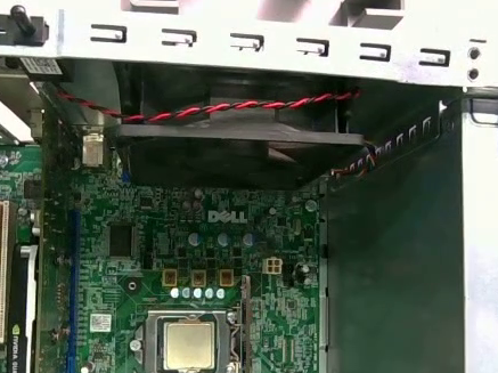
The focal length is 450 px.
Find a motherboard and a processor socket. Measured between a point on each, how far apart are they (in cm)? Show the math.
Motherboard: at (115, 314), depth: about 29.1 cm
Processor socket: at (187, 343), depth: about 28.9 cm
Offset across the image: about 5.0 cm
Depth offset = 29.1 - 28.9 = 0.2 cm
Total distance = sqrt(offset across the image^2 + depth offset^2) = sqrt(5.0^2 + 0.2^2) = 5.0 cm
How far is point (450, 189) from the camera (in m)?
0.176
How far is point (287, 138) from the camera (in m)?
0.160
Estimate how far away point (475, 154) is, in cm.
17.0
